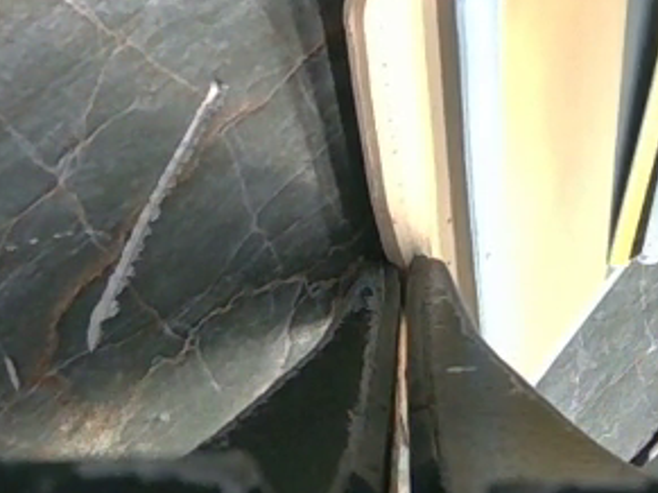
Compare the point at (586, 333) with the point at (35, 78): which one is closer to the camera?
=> point at (35, 78)
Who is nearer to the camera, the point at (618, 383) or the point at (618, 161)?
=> point at (618, 161)
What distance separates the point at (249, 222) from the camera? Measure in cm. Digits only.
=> 12.9
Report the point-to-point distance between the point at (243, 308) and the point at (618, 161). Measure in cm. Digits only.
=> 7.4
